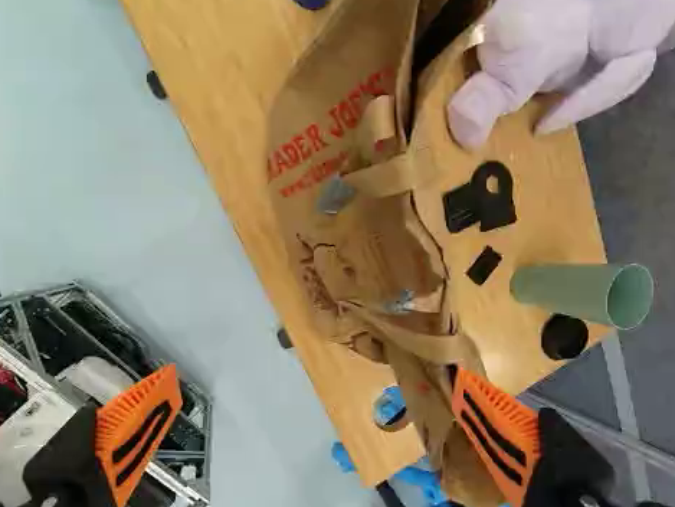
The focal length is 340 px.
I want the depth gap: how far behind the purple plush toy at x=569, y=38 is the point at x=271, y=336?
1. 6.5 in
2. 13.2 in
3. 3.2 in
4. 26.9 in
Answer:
4
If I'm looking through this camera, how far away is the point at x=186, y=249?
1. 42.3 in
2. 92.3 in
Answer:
1
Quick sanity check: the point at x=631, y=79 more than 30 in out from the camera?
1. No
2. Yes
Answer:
1
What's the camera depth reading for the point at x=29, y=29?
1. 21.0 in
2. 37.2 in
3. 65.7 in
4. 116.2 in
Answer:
2
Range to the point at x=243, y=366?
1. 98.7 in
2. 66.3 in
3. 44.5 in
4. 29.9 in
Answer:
3
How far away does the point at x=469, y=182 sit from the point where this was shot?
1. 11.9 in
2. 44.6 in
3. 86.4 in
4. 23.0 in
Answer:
4
